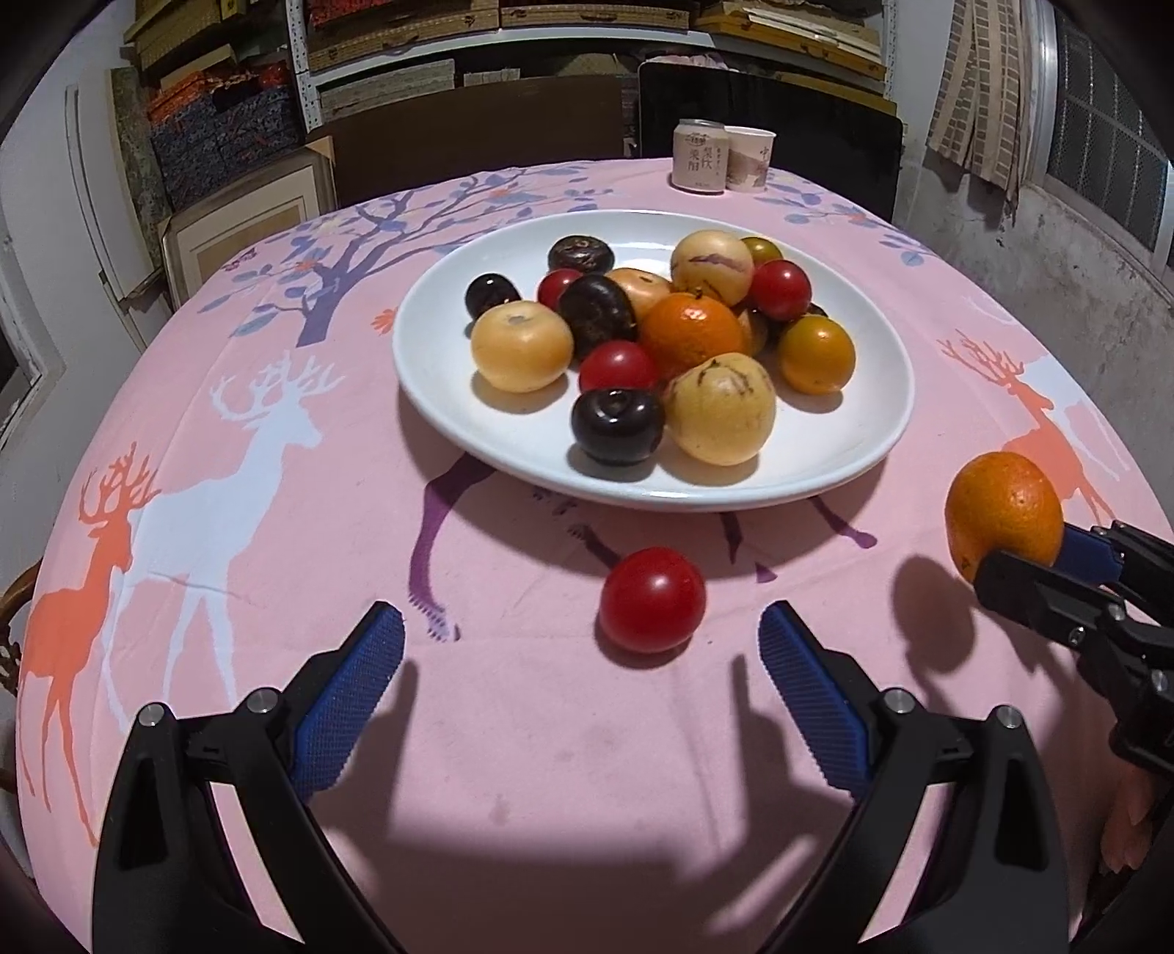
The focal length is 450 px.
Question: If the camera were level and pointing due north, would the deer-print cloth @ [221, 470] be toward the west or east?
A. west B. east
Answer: A. west

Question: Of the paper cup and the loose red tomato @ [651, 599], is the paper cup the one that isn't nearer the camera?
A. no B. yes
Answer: B. yes

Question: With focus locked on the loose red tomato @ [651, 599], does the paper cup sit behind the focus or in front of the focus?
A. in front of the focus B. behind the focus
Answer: B. behind the focus

